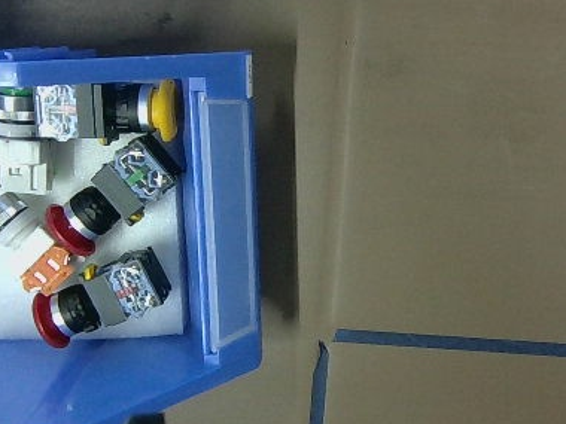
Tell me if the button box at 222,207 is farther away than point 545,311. No.
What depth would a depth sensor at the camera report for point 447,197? 45.7cm.
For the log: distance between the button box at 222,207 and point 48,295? 13.3cm.
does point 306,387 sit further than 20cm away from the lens Yes.
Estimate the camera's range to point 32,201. 44.2cm.
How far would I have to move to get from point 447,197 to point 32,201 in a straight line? 26.8cm.
